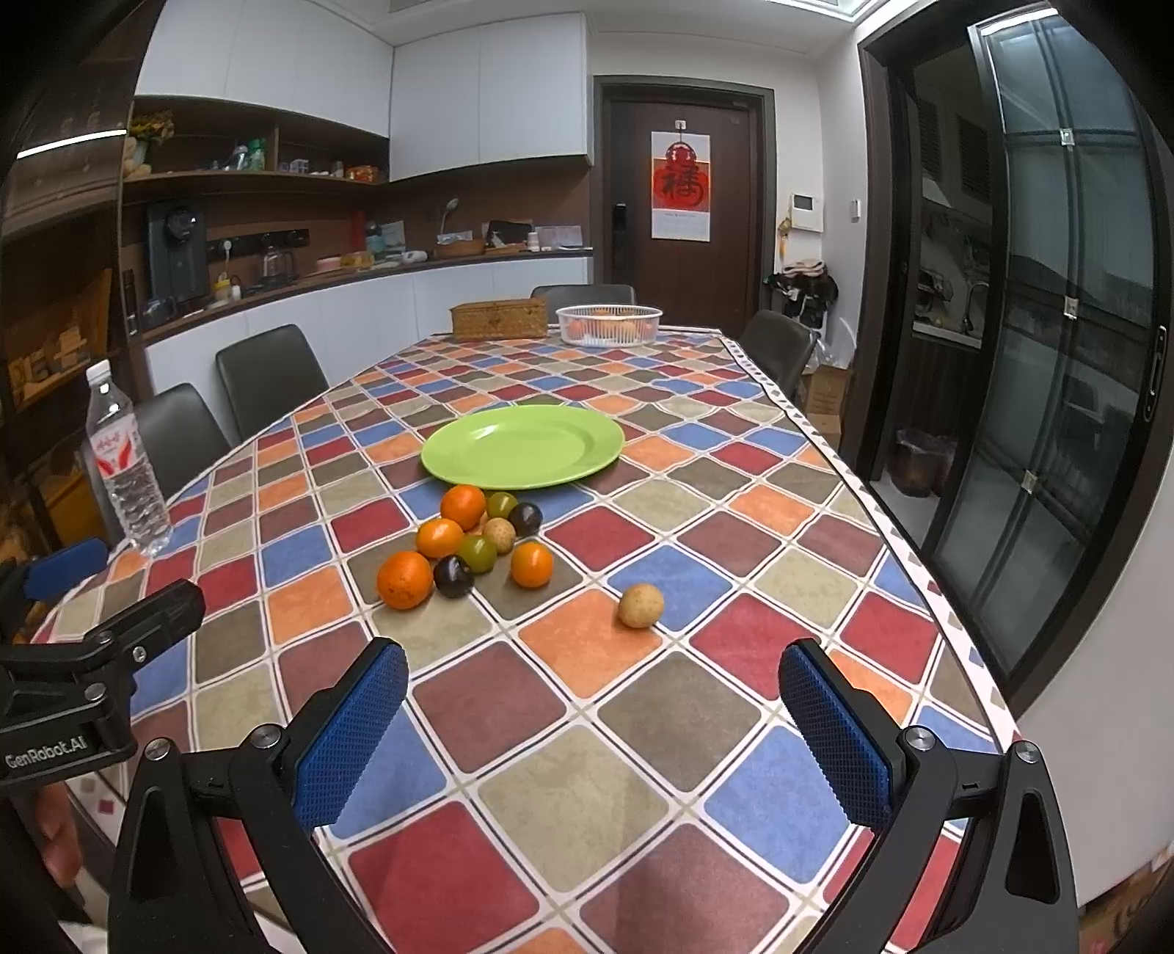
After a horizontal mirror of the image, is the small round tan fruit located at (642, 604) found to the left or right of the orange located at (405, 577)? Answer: left
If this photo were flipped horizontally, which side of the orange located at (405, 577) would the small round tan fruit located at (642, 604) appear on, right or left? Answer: left
